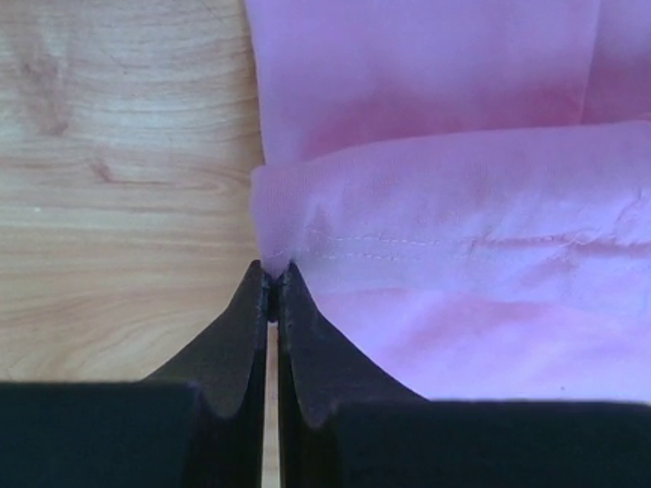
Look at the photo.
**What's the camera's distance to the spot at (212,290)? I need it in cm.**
Roughly 21.0 cm from the viewpoint.

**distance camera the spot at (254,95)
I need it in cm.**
It's 17.5 cm away.

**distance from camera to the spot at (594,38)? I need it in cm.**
About 17.4 cm.

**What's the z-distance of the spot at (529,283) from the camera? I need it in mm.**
Maybe 182 mm.

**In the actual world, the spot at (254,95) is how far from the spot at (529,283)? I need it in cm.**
Best guess: 10.0 cm.

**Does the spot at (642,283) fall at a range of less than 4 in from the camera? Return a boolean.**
false

